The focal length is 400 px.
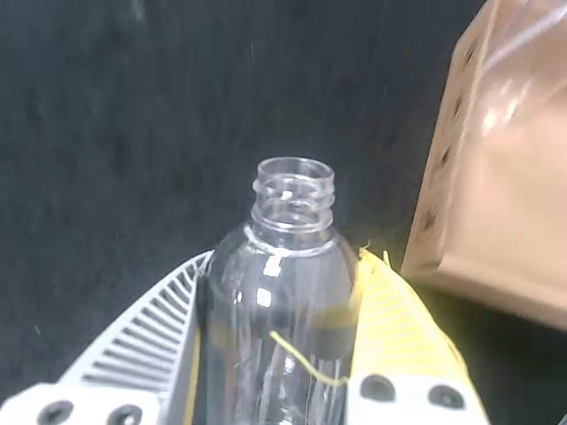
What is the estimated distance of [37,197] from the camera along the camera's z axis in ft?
0.74

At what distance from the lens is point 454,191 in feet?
0.61

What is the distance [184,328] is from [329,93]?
0.19m

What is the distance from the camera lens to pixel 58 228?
0.22 m

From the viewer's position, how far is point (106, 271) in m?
0.22

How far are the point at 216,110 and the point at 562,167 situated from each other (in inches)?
8.15

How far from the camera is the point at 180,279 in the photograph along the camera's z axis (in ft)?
0.37

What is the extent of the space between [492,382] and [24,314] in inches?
9.63

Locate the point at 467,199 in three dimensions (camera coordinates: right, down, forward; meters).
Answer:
(0.113, -0.004, 0.235)

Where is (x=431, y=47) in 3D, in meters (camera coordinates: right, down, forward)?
(0.098, -0.100, 0.253)

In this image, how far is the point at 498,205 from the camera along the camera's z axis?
234mm

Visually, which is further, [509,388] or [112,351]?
[509,388]

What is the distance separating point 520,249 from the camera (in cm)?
22.9

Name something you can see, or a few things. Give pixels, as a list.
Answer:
- open bottle [292,204]

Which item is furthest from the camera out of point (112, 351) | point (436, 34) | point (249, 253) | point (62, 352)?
point (436, 34)

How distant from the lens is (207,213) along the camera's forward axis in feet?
0.74

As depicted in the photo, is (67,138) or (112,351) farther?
(67,138)

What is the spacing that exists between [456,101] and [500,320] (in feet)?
0.39
